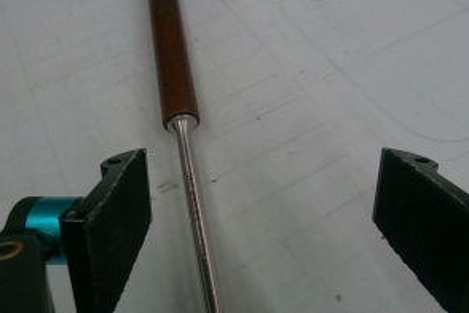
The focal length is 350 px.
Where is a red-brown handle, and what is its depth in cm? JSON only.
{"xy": [173, 69], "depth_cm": 16.9}
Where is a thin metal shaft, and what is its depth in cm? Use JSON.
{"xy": [182, 122], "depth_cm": 15.6}
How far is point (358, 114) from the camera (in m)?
0.17
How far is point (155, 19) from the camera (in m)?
0.19
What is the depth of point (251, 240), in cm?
14.4
